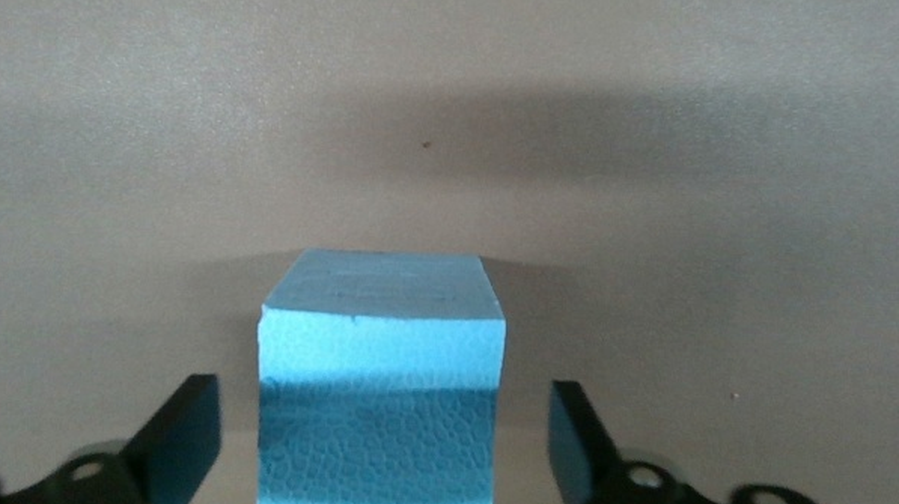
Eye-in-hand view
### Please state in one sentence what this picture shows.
The picture shows a blue block with a textured side on a plain greyish-beige surface, with a black gripper finger on either side of it.

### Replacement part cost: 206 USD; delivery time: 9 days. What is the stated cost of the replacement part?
206 USD

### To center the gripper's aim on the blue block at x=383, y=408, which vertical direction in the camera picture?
In this camera frame, the fingers aim at the blue block at x=383, y=408 once they move up.

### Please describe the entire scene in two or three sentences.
A light blue block with a dimpled texture on its near side stands on a plain, greyish-beige surface. Two black gripper fingers are visible at the lower left and lower right, one on each side of the block. Soft shadows fall across the surface, which also bears a couple of tiny specks.

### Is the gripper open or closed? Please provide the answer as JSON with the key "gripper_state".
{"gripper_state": "open"}

